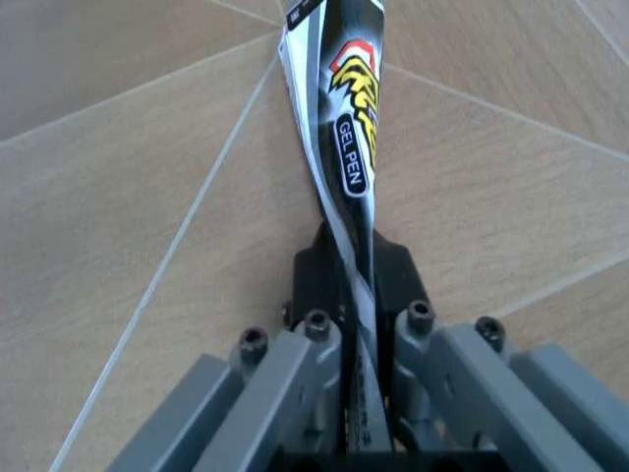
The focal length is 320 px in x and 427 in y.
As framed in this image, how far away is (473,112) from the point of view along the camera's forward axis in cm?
15.5

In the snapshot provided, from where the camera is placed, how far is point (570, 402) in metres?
0.06

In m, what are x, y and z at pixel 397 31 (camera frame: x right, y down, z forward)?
(0.048, -0.086, 0.175)

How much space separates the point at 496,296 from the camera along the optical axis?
128 millimetres

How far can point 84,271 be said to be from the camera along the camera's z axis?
143 mm

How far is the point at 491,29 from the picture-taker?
17.1 cm

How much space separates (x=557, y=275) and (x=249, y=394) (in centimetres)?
13.0

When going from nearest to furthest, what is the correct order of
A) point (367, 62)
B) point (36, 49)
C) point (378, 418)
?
1. point (378, 418)
2. point (367, 62)
3. point (36, 49)

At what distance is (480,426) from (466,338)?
0.048 feet

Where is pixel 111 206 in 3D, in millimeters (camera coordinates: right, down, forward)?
(-96, -12, 153)

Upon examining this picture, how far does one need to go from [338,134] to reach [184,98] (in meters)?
0.10

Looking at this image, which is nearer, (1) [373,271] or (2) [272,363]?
(2) [272,363]

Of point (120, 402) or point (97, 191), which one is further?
point (97, 191)

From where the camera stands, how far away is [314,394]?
83mm

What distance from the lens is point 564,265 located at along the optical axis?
0.13 metres

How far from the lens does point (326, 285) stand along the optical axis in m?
0.10

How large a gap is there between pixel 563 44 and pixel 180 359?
0.22 meters

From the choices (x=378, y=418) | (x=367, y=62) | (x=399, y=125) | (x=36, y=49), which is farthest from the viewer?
(x=36, y=49)

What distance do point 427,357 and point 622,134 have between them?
14.2cm

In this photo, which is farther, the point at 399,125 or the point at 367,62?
the point at 399,125

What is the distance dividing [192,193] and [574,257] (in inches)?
6.62

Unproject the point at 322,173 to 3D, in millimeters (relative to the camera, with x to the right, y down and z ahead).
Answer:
(4, -19, 120)

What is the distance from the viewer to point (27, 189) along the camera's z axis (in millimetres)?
160
